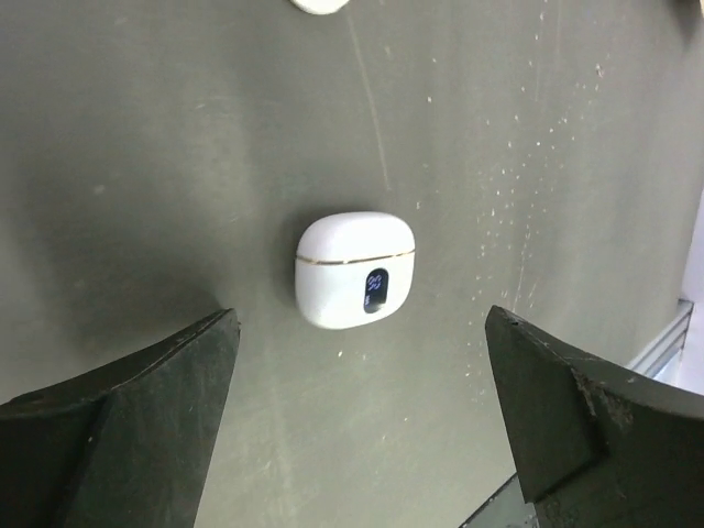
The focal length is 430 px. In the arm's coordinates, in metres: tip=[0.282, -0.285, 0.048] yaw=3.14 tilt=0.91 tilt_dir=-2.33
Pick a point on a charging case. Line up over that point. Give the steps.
Charging case: pixel (354, 270)
Where the gripper would land: (338, 310)
Error right in the image ≈ 0.006 m
Error up in the image ≈ 0.015 m
Image right, in the arm's axes = (cos(yaw), sin(yaw)) = (cos(3.14), sin(3.14)) = (-1.000, 0.002)
Image up, in the arm's axes = (-sin(yaw), cos(yaw)) = (-0.002, -1.000)
Move = error right × image right + error up × image up = 0.006 × (-1.000, 0.002) + 0.015 × (-0.002, -1.000) = (-0.006, -0.015) m
Goal = tip + move = (0.282, -0.285) + (-0.006, -0.015) = (0.276, -0.300) m
Distance to move = √((-0.006)² + (-0.015)²) = 0.016 m
Lined up already (within 0.02 m)? 0.016 < 0.02, so yes
